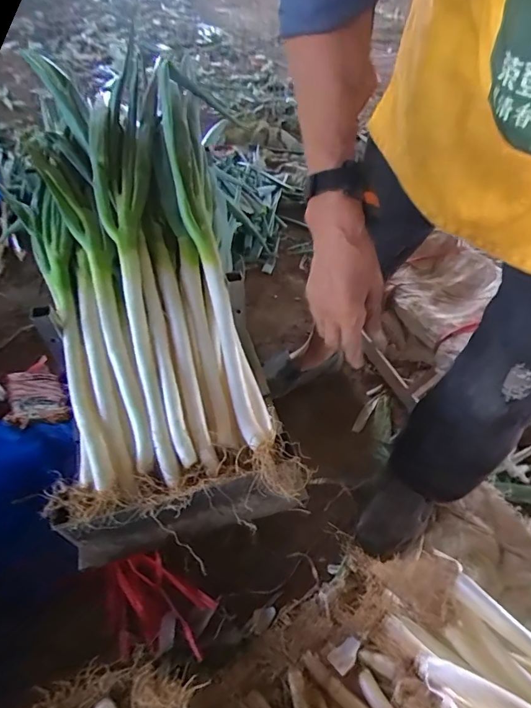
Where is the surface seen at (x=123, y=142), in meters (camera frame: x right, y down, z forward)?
(-0.228, -0.342, 0.666)

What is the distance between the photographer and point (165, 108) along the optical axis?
2.389ft

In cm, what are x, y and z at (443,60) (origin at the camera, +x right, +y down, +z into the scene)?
(18.7, -30.8, 43.1)

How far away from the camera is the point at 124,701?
1.565 feet

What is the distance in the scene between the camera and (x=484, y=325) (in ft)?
1.754

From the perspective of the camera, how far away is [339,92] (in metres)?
0.391

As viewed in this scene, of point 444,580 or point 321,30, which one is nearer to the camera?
point 321,30

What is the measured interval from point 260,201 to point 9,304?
0.938 metres

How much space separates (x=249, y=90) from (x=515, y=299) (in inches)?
90.77

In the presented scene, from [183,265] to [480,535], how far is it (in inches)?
29.58

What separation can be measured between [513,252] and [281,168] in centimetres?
156.0

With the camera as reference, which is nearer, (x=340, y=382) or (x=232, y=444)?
(x=232, y=444)

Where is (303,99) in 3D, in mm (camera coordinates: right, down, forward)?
(37, -245, 396)

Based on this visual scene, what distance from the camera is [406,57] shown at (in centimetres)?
47.9

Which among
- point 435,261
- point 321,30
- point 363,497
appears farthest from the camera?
point 435,261

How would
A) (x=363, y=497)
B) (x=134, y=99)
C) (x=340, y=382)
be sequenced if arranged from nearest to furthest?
(x=134, y=99)
(x=363, y=497)
(x=340, y=382)

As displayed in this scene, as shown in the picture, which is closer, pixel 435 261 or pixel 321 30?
pixel 321 30

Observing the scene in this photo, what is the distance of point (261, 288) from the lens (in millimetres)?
1347

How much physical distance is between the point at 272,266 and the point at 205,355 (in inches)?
36.06

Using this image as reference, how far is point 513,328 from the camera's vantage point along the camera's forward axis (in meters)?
0.459

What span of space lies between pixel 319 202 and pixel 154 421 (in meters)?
0.323

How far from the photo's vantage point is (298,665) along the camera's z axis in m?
0.535

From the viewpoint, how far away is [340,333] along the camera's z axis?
47.7 centimetres
